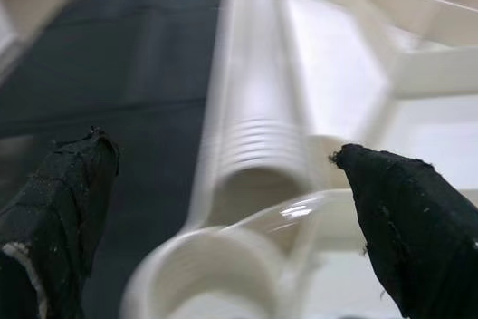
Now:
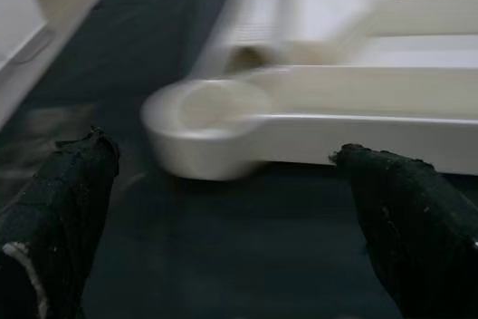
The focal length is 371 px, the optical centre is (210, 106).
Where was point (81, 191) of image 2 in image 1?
on the gripper
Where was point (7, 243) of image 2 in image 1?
on the gripper
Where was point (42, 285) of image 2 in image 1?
on the gripper
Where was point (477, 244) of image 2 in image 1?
on the gripper
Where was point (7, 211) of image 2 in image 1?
on the gripper
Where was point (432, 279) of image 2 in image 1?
on the gripper
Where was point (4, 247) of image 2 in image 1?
on the gripper
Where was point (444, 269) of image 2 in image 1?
on the gripper
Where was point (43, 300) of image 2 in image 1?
on the gripper
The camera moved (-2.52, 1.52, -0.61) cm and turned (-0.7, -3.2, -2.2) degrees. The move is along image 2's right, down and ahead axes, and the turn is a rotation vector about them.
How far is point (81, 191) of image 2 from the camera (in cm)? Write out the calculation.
In image 1: it moves with the camera, so can't triangulate
Depth by eye ≈ 7.7 cm
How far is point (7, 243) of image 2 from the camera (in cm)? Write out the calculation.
In image 1: it moves with the camera, so can't triangulate
Depth by eye ≈ 5.7 cm
